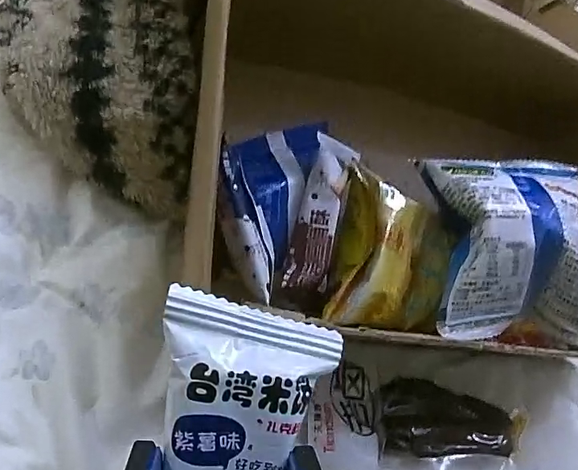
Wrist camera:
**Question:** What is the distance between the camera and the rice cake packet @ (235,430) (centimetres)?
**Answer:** 10.7 cm

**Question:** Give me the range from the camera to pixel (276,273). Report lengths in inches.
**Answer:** 9.2 in

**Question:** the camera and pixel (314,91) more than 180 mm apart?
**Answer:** Yes

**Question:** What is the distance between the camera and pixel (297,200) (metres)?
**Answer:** 0.250 m

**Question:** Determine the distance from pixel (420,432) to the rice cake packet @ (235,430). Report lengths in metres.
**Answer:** 0.169 m

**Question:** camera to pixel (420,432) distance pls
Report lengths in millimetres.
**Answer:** 242 mm

